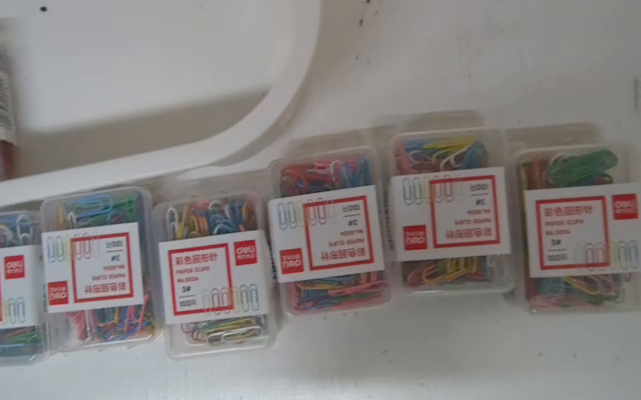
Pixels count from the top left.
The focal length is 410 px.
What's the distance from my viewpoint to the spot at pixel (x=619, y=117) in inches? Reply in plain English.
It's roughly 8.4 inches from the lens.
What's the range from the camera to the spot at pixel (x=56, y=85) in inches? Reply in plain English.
Maybe 8.5 inches.
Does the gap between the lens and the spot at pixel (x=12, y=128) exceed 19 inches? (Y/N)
N
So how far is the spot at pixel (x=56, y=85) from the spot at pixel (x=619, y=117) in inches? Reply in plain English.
roughly 11.2 inches
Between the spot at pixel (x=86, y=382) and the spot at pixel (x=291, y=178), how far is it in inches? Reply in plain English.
About 5.7 inches.
